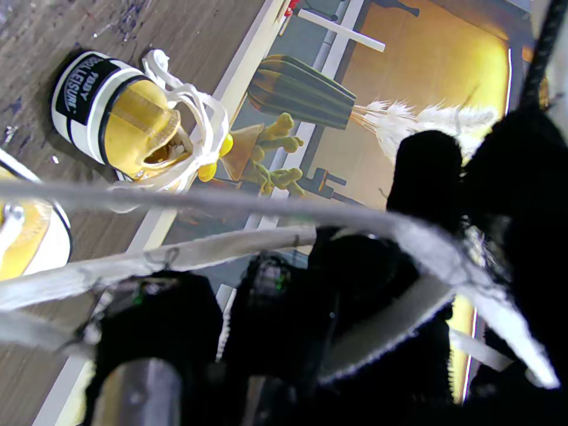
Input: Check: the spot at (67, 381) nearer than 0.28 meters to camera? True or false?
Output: False
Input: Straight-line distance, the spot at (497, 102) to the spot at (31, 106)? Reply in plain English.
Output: Measured in 3D, the distance from the spot at (497, 102) to the spot at (31, 106) is 0.784 meters.
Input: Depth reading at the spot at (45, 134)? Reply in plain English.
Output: The spot at (45, 134) appears at a camera distance of 0.183 meters.
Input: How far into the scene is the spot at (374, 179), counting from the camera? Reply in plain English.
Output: The distance between the lens and the spot at (374, 179) is 0.578 meters.
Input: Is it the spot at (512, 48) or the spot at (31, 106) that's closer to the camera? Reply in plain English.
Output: Comparing how far the spot at (512, 48) and the spot at (31, 106) are from the camera, the nearer is the spot at (31, 106).
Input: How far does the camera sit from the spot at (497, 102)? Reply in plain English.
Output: The camera sees the spot at (497, 102) at a depth of 0.672 meters.
